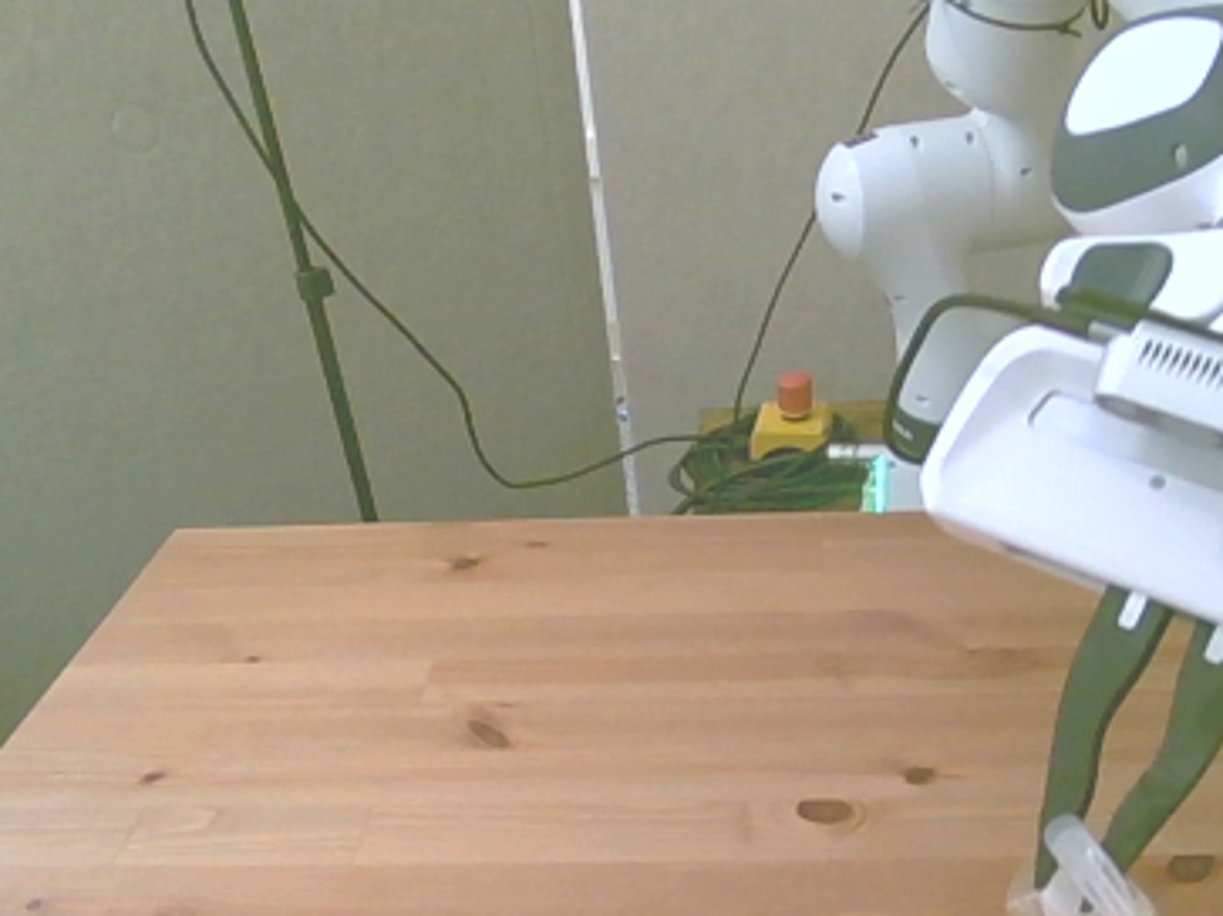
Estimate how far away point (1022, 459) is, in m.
0.448
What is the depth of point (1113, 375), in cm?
44.0
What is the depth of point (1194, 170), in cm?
45.2
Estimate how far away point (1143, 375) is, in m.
0.433
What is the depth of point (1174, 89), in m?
0.448
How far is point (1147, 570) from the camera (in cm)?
42.5
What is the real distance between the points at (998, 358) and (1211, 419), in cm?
7.4
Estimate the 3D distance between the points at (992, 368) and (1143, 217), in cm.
9.1
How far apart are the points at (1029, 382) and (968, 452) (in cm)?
3.2
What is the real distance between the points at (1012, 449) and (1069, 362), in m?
0.035
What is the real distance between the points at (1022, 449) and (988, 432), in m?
0.014
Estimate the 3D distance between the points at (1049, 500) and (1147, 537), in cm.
3.5
